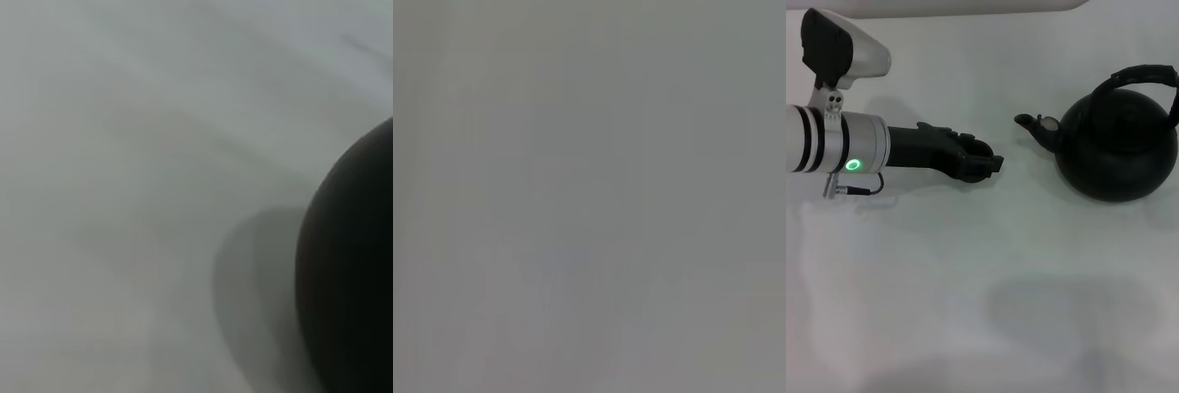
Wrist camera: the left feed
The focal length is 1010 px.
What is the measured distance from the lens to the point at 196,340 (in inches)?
11.61

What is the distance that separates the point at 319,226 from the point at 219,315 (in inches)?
1.92

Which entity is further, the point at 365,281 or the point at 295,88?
the point at 295,88

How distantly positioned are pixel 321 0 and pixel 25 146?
225mm

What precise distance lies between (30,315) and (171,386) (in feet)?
0.14

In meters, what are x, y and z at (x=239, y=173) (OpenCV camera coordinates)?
(0.015, -0.008, 0.367)

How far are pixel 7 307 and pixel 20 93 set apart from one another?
0.10 metres

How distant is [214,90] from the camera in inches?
15.94

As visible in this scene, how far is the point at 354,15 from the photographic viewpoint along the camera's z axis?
509 millimetres

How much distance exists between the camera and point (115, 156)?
1.141 ft

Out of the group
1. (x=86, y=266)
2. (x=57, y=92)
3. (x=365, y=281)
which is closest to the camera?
(x=365, y=281)

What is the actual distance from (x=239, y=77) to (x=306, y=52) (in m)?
0.05

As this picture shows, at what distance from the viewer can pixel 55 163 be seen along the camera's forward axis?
333 millimetres

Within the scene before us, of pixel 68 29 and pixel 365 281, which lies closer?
pixel 365 281

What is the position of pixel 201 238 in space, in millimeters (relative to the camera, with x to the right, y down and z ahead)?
(2, 14, 331)

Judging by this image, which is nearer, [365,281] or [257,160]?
[365,281]

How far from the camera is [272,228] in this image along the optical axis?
13.72 inches

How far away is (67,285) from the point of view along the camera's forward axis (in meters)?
0.29

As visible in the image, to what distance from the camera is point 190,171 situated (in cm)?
35.7

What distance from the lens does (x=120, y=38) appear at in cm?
40.9

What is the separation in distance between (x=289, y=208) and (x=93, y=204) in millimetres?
75

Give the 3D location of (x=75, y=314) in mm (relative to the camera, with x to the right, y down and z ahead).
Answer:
(-34, 33, 285)

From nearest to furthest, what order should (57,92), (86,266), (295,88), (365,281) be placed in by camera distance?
(365,281) → (86,266) → (57,92) → (295,88)
